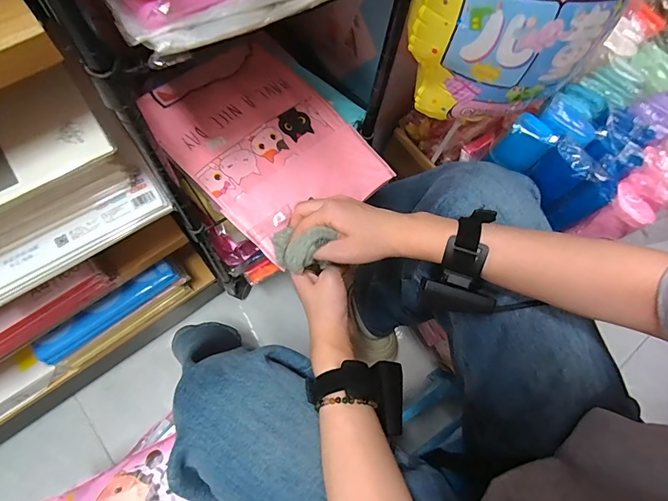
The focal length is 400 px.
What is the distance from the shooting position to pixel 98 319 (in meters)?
0.62

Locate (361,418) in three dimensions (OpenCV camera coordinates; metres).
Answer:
(0.023, 0.145, 0.347)

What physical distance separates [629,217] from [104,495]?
75.7 centimetres

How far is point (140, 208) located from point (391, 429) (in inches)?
13.20

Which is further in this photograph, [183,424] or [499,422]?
[499,422]

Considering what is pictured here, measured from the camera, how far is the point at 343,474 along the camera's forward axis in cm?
32.1

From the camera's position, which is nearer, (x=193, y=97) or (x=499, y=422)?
(x=499, y=422)

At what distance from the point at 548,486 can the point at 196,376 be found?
0.33 meters

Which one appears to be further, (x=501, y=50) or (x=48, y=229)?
(x=48, y=229)

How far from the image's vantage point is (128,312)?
2.158 ft

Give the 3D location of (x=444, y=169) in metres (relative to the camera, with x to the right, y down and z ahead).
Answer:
(0.129, -0.095, 0.474)

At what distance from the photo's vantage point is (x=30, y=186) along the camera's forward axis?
33.4 cm

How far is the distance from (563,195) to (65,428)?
0.92m

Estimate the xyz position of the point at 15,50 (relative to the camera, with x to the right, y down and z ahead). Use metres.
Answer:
(-0.206, -0.129, 0.262)

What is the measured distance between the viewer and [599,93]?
1.598ft

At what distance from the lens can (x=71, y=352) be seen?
0.62 meters

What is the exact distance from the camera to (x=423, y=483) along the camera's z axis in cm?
42.1

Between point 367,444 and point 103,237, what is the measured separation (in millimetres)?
327

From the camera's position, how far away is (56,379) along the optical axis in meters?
0.66

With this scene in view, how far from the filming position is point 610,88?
1.613 feet

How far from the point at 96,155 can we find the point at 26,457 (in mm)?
708

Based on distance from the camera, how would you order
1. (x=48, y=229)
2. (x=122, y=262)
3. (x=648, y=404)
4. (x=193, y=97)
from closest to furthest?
(x=48, y=229)
(x=193, y=97)
(x=122, y=262)
(x=648, y=404)

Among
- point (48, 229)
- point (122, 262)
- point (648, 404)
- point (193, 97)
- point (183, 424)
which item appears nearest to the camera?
point (183, 424)
